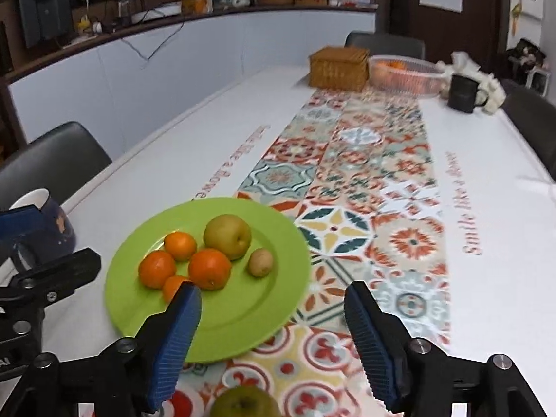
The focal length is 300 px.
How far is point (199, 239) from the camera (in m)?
0.349
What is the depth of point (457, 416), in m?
0.166
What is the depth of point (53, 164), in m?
0.468
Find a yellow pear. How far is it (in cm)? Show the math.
Location: (227, 236)
Edges: (206, 223), (250, 246)
Size in the image = sqrt((250 - 206)^2 + (246 - 223)^2) = 50 px
Physical size: about 5.1 cm
Depth = focal length * physical size / size in the image = 300 * 5.1 / 50 = 30.6 cm
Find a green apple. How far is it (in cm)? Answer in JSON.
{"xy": [244, 415], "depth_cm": 16.0}
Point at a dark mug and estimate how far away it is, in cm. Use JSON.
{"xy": [49, 226], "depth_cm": 29.9}
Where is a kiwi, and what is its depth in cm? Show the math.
Location: (260, 262)
Edges: (256, 277), (266, 248)
Size in the image = sqrt((266 - 256)^2 + (277 - 248)^2) = 31 px
Physical size: about 3.1 cm
Depth = focal length * physical size / size in the image = 300 * 3.1 / 31 = 30.0 cm
